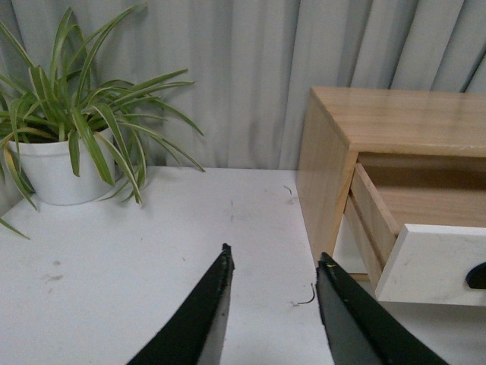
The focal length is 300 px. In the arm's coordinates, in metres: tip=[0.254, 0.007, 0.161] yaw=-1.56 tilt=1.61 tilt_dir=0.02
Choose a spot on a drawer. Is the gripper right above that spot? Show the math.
Drawer: pixel (415, 216)
Where the gripper would land: below the image
Gap right in the image ≈ 0.199 m
Gap up in the image ≈ 0.219 m
Image right, in the arm's axes = (cos(yaw), sin(yaw)) = (cos(-1.56), sin(-1.56)) = (0.011, -1.000)
Image up, in the arm's axes = (-sin(yaw), cos(yaw)) = (1.000, 0.011)
Move = gap right * image right + gap up * image up = 0.199 * (0.011, -1.000) + 0.219 * (1.000, 0.011) = (0.221, -0.197) m
Goal = tip + move = (0.254, 0.007) + (0.221, -0.197) = (0.475, -0.190) m
Distance to move = sqrt(0.221^2 + (-0.197)^2) = 0.296 m
Lined up (within 0.02 m)? 0.296 >= 0.02, so no
